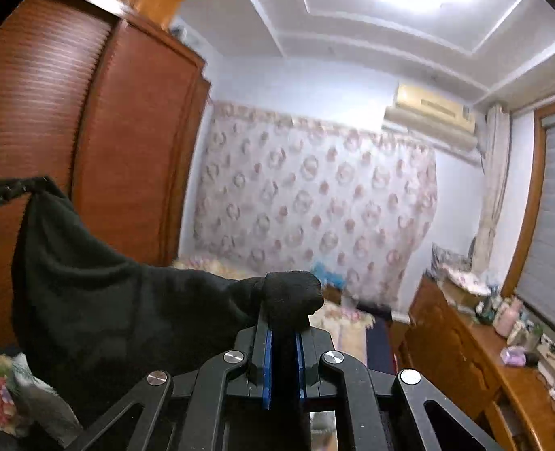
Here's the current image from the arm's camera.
How much farther the point at (272, 210) is than the point at (111, 205) from the camera: 1.25 m.
From where the picture was taken, the point at (388, 123) is about 1.92 m away.
Relative to the camera, the point at (347, 331) sits at a depth of 1.24 m.
From the camera's viewpoint, the closer of the point at (110, 135) and the point at (464, 144) is the point at (110, 135).
Relative to the camera, the point at (141, 56) sits at a depth of 0.85 m.
distance from the point at (464, 144) to the point at (141, 56) is roughly 2.35 m
The point at (111, 205) and the point at (347, 331) sit about 1.37 m from each other.
